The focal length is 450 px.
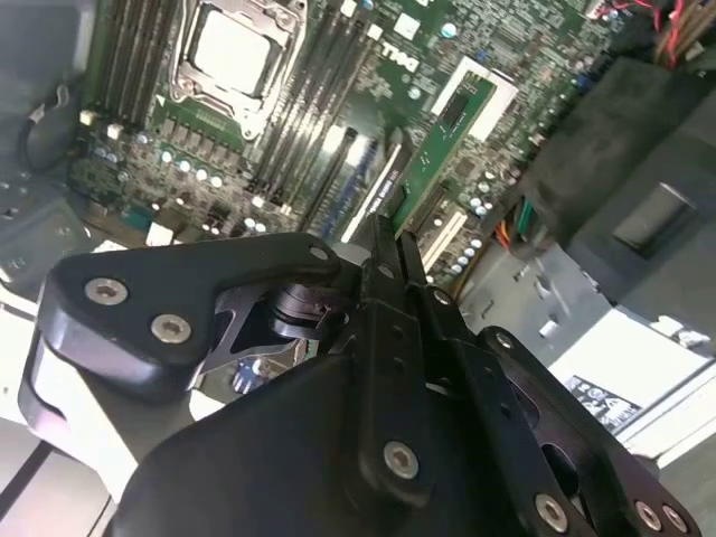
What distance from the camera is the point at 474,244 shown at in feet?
1.17

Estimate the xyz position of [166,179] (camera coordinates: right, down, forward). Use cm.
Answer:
(-15.2, -6.8, 35.2)

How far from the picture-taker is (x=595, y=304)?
229 mm

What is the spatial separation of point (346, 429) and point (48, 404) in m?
0.06

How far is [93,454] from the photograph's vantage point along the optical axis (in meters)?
0.07

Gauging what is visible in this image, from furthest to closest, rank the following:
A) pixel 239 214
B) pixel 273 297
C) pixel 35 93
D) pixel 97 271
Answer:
pixel 239 214, pixel 35 93, pixel 273 297, pixel 97 271

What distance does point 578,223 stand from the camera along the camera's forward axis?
9.11 inches

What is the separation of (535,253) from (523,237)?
0.069 ft

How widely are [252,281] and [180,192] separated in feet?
0.96

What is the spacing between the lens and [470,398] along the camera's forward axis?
0.09 meters

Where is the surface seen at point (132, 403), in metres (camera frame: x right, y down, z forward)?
(-0.036, 0.022, 0.071)

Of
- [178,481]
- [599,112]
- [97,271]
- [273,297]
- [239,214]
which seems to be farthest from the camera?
[239,214]

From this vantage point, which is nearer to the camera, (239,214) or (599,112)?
(599,112)

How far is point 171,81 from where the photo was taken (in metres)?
0.31

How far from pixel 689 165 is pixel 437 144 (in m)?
0.12

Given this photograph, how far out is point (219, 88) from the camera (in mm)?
308

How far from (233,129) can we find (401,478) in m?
0.31

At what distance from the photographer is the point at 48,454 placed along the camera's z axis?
1407 millimetres

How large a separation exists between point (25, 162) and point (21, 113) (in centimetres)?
3.4

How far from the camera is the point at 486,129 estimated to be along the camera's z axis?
0.31 m

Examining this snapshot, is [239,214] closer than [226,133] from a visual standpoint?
No

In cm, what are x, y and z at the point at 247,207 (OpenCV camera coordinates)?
(-8.8, -4.7, 36.0)

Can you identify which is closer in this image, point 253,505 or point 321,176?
point 253,505
